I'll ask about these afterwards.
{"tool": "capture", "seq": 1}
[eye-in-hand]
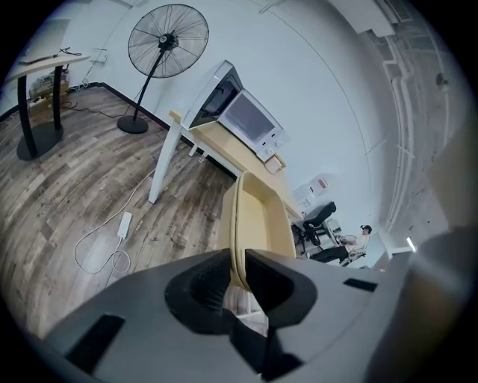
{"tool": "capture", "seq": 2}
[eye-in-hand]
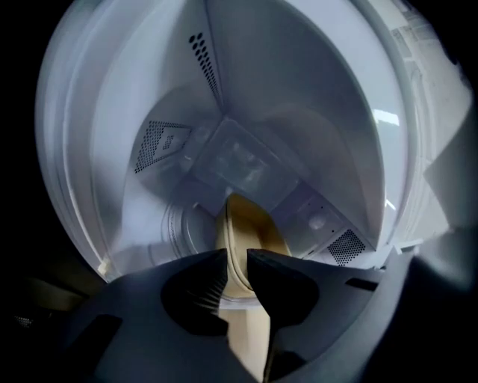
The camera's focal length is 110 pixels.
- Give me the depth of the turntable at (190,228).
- approx. 0.173m
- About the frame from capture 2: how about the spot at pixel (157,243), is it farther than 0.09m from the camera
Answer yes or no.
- yes
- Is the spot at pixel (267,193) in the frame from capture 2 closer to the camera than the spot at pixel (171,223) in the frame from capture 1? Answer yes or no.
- yes
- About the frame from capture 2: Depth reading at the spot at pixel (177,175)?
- approx. 0.219m
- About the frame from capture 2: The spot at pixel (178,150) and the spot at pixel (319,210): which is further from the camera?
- the spot at pixel (319,210)
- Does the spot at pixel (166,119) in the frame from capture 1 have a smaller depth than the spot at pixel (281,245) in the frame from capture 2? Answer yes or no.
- no
